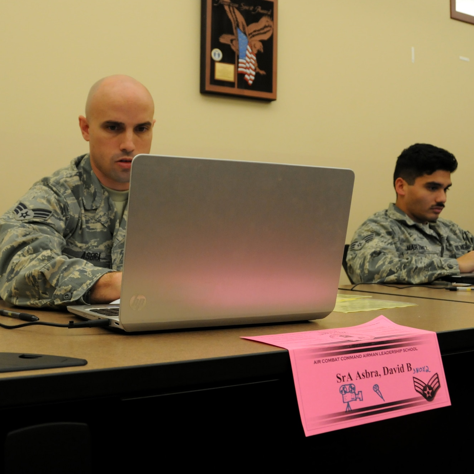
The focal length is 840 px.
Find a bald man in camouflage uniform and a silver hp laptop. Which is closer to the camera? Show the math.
Bald man in camouflage uniform: at (79, 209), depth ≈ 202.6 cm
Silver hp laptop: at (228, 244), depth ≈ 131.9 cm
Compare the depths: 131.9 < 202.6
Closer: silver hp laptop
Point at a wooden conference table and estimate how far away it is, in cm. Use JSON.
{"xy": [256, 389], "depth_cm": 129.8}
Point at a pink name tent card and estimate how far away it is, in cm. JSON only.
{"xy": [363, 373], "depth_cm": 125.1}
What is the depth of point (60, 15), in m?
2.825
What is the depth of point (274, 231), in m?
1.358
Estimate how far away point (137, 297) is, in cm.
127.8
